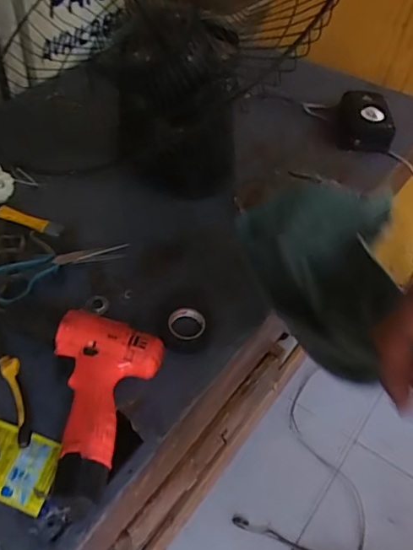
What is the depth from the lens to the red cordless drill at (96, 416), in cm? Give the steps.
Edge pixels: (117, 320), (57, 499)
Physical span across the view ≈ 19.8 cm
Span in pixels = √((117 - 57)² + (499 - 320)²) = 189 px
Focal length ≈ 500 px
Depth = focal length · physical span / span in pixels = 500 · 19.8 / 189 = 52.4 cm
